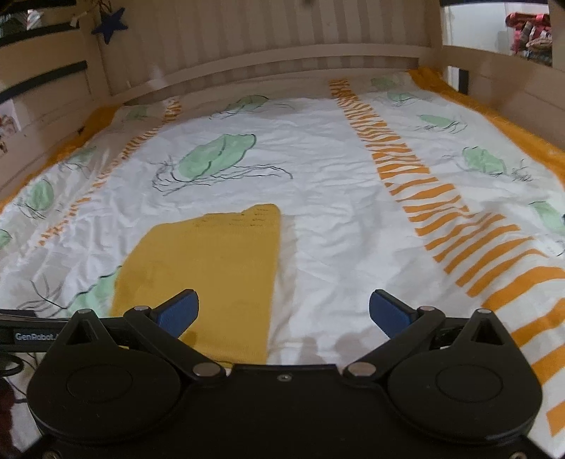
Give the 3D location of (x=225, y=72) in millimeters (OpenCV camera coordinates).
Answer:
(-306, -802, 1129)

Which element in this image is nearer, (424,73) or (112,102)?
(424,73)

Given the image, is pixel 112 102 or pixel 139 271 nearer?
pixel 139 271

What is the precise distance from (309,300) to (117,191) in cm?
57.8

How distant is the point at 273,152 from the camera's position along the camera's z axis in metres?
0.558

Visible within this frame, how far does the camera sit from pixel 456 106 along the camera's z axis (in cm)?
62.5

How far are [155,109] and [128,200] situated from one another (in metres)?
0.887

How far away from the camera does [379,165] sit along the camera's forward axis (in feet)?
1.465

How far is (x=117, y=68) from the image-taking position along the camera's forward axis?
105.0 cm

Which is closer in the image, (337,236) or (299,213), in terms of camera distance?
(337,236)

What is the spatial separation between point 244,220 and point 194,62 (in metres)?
1.222

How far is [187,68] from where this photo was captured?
1098 millimetres

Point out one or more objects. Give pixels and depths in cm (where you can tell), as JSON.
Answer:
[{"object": "dark blue star", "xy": [110, 24]}, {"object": "pale wooden slatted headboard", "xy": [268, 46], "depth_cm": 105.1}]

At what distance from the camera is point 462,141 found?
0.487 meters

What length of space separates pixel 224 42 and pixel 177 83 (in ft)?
1.070

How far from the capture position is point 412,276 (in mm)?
225

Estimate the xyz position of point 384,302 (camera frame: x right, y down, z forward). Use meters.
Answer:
(0.043, 0.031, 0.109)

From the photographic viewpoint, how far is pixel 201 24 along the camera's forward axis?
96.2 centimetres
